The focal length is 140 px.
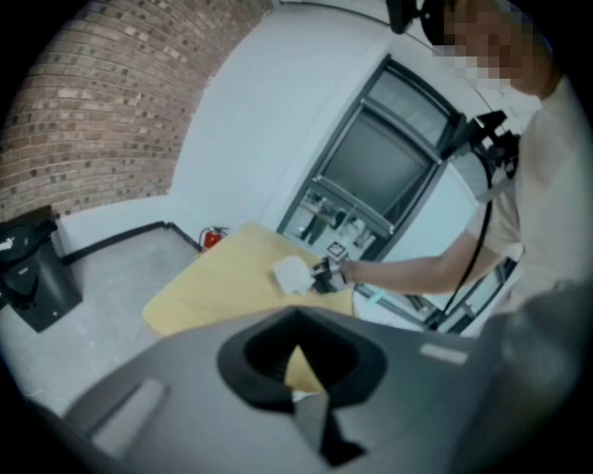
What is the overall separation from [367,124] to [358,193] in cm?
64.6

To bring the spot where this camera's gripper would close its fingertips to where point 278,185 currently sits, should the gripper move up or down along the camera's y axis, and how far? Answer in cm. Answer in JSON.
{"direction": "up", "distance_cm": 39.0}

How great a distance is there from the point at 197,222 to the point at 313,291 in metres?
1.178

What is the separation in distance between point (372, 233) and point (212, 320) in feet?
4.581

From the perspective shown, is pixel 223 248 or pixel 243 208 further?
pixel 243 208

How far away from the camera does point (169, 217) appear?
1124 mm

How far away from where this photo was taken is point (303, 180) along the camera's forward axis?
107.7cm

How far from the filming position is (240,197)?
37.73 inches

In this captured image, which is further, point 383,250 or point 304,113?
point 383,250

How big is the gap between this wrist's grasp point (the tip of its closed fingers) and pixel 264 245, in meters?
0.493

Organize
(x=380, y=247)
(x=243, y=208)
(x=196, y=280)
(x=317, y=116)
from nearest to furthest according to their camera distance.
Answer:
(x=196, y=280), (x=317, y=116), (x=243, y=208), (x=380, y=247)

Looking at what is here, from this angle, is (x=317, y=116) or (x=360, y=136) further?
(x=360, y=136)

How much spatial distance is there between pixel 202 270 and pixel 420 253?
5.611 ft

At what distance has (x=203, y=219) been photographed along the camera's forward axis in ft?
3.528

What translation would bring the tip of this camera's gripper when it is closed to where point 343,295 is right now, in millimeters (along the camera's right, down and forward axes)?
(189, 204, 448)

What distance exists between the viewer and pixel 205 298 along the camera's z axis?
0.873ft

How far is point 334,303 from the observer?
48.6cm

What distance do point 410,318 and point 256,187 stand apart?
7.879 ft

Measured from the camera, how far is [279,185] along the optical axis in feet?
2.924

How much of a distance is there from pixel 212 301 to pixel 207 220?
102.6 centimetres

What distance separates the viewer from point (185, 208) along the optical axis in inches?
42.42

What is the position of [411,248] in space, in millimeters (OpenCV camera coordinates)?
(1127, 123, 1148)

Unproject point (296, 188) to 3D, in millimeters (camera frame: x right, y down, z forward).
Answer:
(-3, -360, 1018)

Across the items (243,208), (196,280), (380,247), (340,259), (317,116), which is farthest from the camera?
(380,247)

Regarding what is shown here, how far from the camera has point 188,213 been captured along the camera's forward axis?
1.086 metres

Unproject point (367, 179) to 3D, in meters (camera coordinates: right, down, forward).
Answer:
(0.652, -0.532, 1.169)

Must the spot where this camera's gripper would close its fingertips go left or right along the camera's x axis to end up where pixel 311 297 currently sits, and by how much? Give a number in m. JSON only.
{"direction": "right", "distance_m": 0.041}
